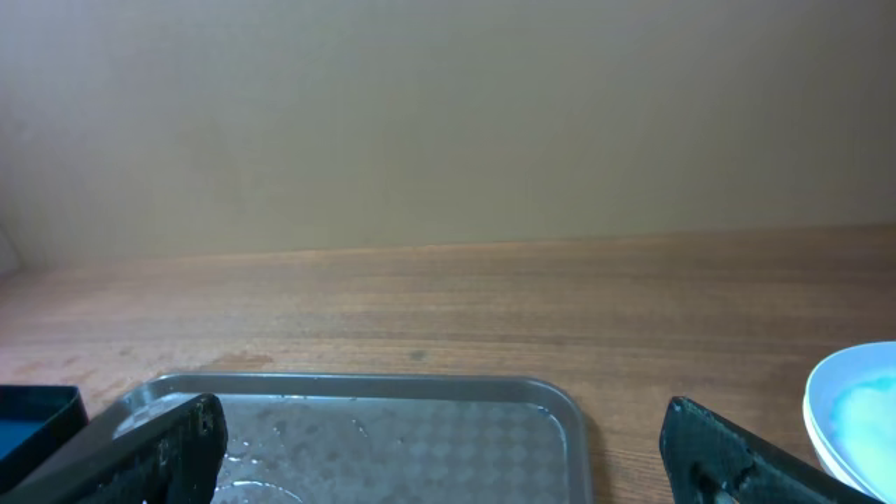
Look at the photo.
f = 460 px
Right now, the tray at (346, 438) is 27.8 cm from the gripper tips.
